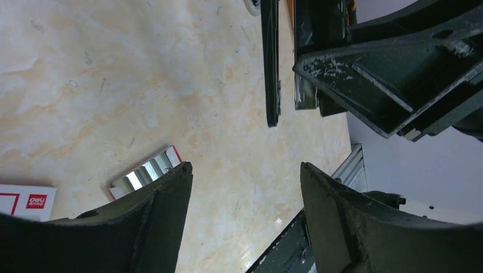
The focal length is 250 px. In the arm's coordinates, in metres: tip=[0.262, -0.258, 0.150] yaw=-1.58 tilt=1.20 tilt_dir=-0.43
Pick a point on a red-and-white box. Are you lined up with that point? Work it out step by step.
Red-and-white box: pixel (25, 200)
Going straight down, the gripper lands at: (145, 169)
Error right in the picture ≈ -0.087 m
Error up in the picture ≈ -0.024 m
Picture right, in the arm's axes = (cos(yaw), sin(yaw)) = (cos(-1.58), sin(-1.58)) = (-0.009, -1.000)
Picture up, in the arm's axes = (-sin(yaw), cos(yaw)) = (1.000, -0.009)
Move = error right · picture right + error up · picture up = -0.087 · (-0.009, -1.000) + (-0.024) · (1.000, -0.009) = (-0.023, 0.087) m
New position = tip + move = (0.262, -0.258) + (-0.023, 0.087) = (0.239, -0.171) m
Distance to move = √((-0.023)² + 0.087²) = 0.090 m
Lined up (within 0.02 m)? 0.090 ≥ 0.02, so no
